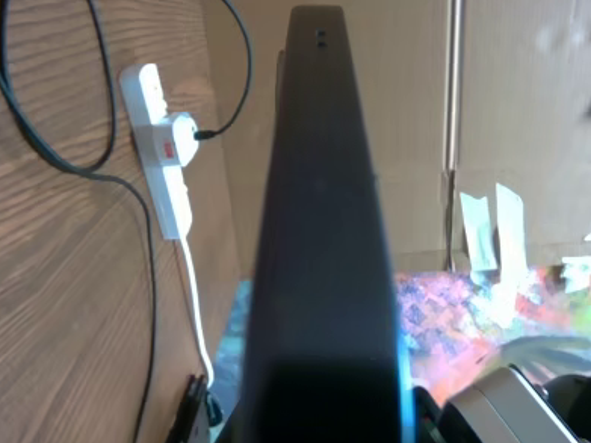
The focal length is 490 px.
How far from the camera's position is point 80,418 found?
0.39 m

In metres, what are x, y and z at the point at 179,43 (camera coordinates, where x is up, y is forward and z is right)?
(0.259, 0.719, -0.170)

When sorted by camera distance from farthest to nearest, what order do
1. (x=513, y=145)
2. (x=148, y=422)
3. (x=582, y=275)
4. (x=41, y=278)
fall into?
(x=582, y=275) → (x=513, y=145) → (x=148, y=422) → (x=41, y=278)

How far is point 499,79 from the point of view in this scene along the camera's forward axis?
0.89 m

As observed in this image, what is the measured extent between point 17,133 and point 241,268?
2.387 ft

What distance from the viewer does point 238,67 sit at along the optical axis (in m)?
0.91

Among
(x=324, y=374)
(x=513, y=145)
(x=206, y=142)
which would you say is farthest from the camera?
(x=513, y=145)

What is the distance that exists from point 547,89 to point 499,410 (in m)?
0.89

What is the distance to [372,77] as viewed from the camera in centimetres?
90.4

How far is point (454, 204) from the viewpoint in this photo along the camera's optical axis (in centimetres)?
97.7

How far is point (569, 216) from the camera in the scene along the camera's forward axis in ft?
3.21

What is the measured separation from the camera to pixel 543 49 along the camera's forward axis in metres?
0.87

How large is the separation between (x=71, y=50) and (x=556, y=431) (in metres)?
0.43

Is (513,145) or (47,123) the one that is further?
(513,145)

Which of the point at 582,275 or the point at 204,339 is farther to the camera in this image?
the point at 582,275

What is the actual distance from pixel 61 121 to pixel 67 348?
180 millimetres

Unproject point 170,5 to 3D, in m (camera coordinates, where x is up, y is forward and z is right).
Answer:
(0.301, 0.690, -0.176)

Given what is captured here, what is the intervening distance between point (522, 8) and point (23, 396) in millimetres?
905

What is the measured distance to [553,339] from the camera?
1080 mm

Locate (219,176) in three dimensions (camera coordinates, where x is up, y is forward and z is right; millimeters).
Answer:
(84, 922, -142)

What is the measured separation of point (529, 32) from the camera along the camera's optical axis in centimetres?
85.7

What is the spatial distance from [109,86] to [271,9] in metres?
0.48
